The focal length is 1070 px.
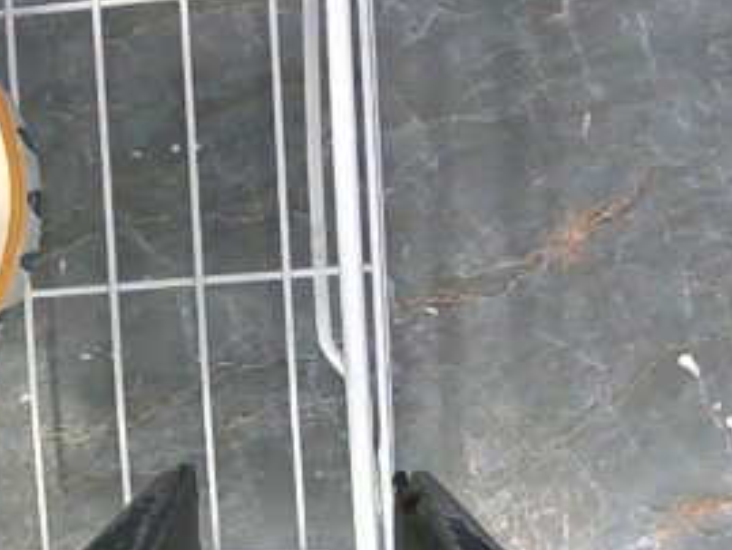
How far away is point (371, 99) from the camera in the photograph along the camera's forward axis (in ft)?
1.167

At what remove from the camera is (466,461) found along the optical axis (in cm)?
35.5

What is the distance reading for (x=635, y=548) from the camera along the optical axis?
1.154 feet

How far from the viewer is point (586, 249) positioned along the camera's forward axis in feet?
1.171

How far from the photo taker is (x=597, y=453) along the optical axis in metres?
0.354

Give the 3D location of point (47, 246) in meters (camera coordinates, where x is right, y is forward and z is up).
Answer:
(-0.110, 0.365, 0.010)

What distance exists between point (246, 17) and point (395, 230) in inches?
3.43

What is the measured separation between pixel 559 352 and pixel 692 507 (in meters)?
0.068

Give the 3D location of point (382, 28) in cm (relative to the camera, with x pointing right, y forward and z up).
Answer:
(0.5, 36.3, 8.1)

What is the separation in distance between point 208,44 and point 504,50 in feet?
0.324

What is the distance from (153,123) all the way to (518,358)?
0.146 metres

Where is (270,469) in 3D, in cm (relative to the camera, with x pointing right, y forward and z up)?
(-3.3, 35.8, -6.7)

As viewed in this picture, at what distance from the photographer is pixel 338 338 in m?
0.359

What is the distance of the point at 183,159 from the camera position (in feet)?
1.194

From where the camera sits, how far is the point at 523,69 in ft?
1.182

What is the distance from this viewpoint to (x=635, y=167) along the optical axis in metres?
0.357

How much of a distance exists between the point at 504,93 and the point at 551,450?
0.390 feet

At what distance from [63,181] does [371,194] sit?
108mm
